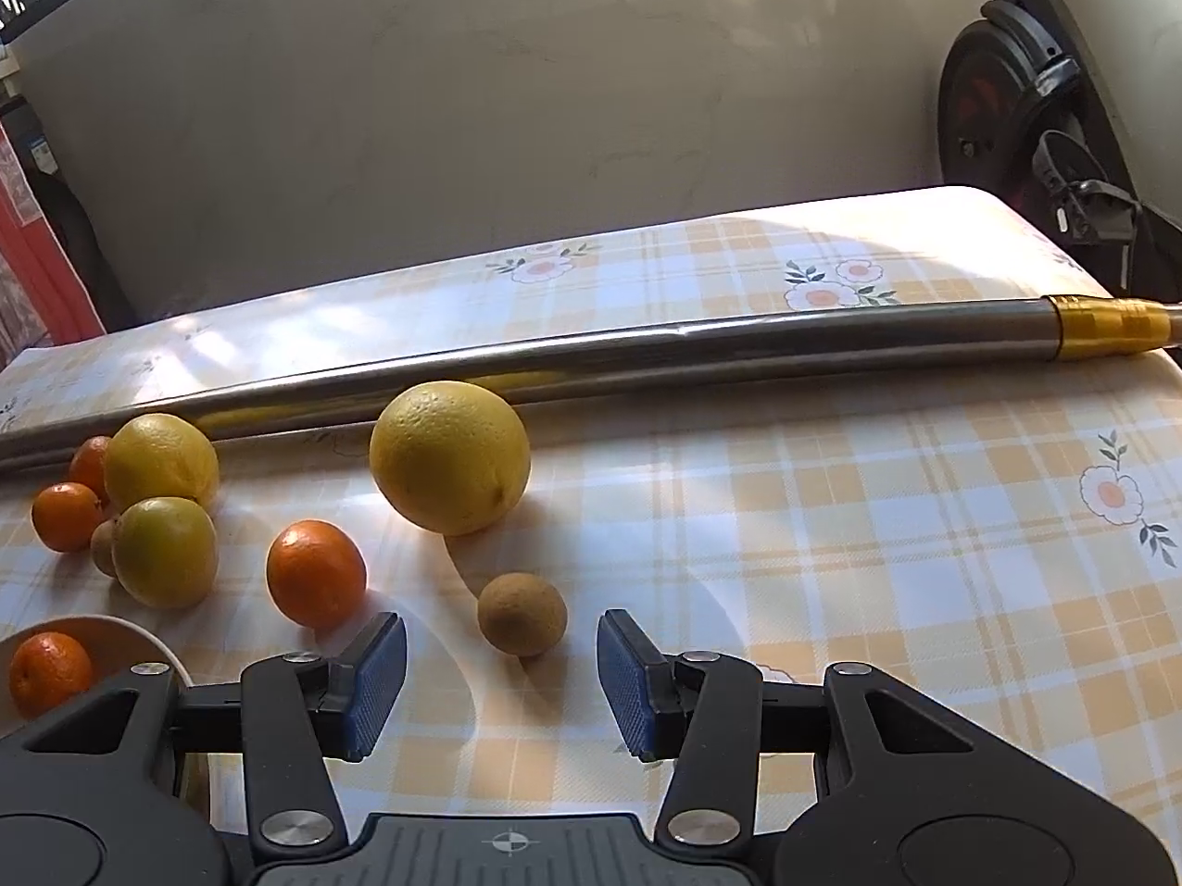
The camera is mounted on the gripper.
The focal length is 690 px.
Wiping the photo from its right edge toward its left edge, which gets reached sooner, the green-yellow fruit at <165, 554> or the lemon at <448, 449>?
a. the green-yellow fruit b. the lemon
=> b
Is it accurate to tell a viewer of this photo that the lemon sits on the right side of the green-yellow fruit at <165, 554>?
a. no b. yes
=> b
